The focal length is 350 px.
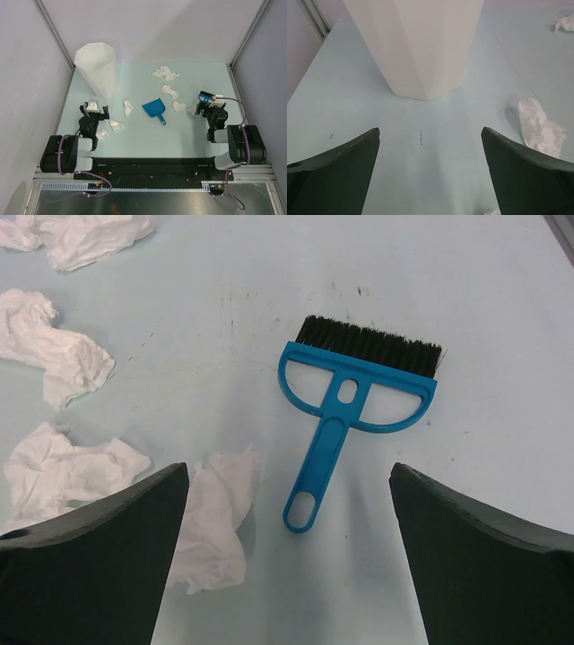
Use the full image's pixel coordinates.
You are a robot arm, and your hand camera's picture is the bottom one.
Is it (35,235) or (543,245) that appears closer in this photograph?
(543,245)

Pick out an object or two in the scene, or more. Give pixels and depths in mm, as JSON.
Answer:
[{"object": "blue brush", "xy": [358, 386], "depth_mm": 238}]

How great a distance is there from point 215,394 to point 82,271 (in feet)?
0.66

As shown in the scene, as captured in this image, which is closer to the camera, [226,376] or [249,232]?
[226,376]

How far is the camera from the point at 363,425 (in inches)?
8.77

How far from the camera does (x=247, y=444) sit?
22.6cm

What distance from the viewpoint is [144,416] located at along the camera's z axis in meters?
0.24

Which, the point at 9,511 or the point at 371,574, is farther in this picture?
the point at 9,511

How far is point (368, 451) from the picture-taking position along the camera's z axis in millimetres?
218

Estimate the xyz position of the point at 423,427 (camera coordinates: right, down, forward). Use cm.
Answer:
(8.4, -0.3, 22.3)

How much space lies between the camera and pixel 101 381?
0.843 ft

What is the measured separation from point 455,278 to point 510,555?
0.901 feet

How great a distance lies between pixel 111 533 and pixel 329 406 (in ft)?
0.54

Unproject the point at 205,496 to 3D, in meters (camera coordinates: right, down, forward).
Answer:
(-0.050, 0.038, 0.205)

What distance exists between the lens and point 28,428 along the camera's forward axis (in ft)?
0.80

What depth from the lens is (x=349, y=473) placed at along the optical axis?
212mm

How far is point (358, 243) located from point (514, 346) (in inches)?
6.27

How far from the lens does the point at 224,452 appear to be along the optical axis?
0.22 metres
